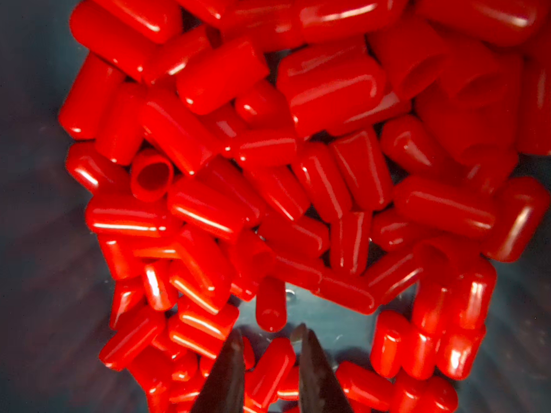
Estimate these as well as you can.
Query: Where does the screw protection sleeves at (x=299, y=114) sit relative to the end effector, in its frame, along all three axes?
Result: 0.7 centimetres right; 7.1 centimetres up; 0.8 centimetres forward
